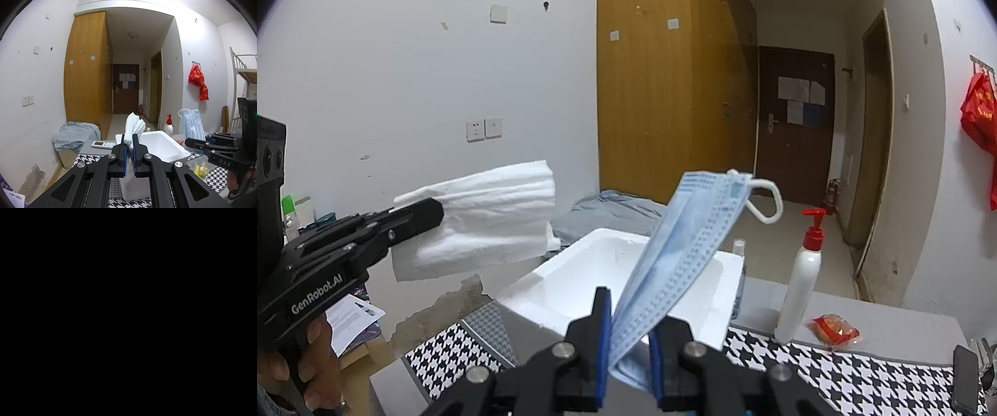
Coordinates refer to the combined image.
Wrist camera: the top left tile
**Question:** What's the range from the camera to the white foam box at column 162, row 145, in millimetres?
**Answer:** 319 millimetres

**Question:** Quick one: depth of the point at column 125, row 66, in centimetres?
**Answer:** 368.7 centimetres

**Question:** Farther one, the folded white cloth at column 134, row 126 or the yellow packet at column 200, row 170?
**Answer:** The yellow packet

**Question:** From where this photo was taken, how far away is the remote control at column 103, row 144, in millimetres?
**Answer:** 524 millimetres

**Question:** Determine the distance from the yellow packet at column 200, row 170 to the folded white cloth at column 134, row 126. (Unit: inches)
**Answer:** 13.5 inches

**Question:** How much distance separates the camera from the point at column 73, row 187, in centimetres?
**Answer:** 4.1 centimetres

